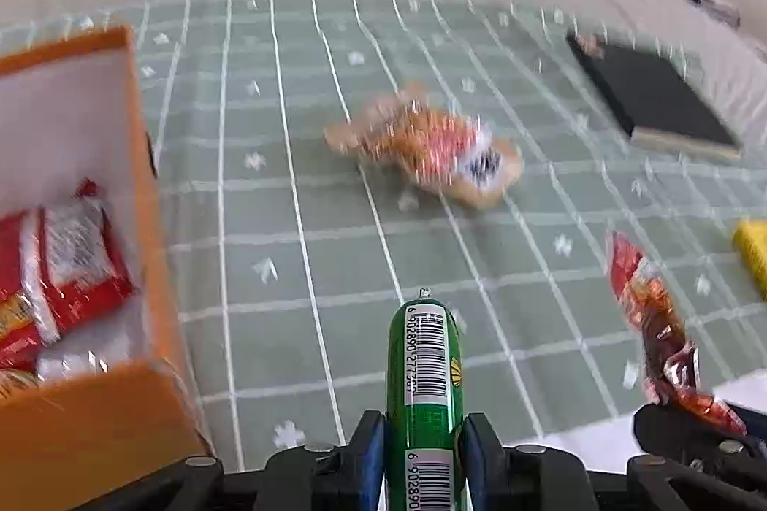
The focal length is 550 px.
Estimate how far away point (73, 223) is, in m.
0.241
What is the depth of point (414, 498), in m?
0.123
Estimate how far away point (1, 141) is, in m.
0.229
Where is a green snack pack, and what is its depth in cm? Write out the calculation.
Location: (426, 410)
Opposite edges: (387, 434), (457, 431)
Size in pixels = √((457 − 387)² + (434 − 431)²) = 70 px
Actual size ≈ 1.7 cm
Depth = focal length × actual size / size in pixels = 550 × 1.7 / 70 = 13.4 cm
